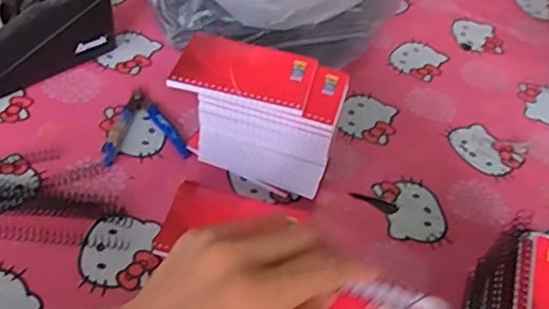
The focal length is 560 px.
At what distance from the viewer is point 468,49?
82.7 cm

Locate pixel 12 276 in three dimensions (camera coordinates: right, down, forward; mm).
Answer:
(-236, 110, 503)

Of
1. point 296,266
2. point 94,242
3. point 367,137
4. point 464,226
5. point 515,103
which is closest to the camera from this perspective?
point 296,266

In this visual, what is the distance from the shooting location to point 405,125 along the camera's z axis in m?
0.696

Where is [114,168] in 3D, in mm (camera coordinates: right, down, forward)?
(-172, 15, 600)

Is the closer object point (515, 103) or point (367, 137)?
point (367, 137)

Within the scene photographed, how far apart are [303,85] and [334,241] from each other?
6.34 inches

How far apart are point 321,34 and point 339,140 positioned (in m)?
0.132

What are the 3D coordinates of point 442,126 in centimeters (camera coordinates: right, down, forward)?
(21.1, -3.5, 70.2)

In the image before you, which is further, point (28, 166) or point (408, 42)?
point (408, 42)

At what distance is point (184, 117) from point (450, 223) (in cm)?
32.5

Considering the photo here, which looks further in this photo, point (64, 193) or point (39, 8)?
point (39, 8)

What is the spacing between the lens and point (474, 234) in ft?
1.929

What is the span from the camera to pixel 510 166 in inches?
26.46

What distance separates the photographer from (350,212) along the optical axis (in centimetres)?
59.3

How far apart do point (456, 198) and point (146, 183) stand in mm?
339

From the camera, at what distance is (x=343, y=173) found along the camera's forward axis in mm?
628

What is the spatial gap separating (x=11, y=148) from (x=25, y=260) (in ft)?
0.480

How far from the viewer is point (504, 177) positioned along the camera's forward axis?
0.657 metres

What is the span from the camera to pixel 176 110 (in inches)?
26.45

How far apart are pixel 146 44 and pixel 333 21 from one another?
10.01 inches

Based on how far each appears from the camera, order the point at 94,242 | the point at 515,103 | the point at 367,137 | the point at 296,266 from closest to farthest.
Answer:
the point at 296,266, the point at 94,242, the point at 367,137, the point at 515,103

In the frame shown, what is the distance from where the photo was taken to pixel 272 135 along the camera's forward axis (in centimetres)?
54.0
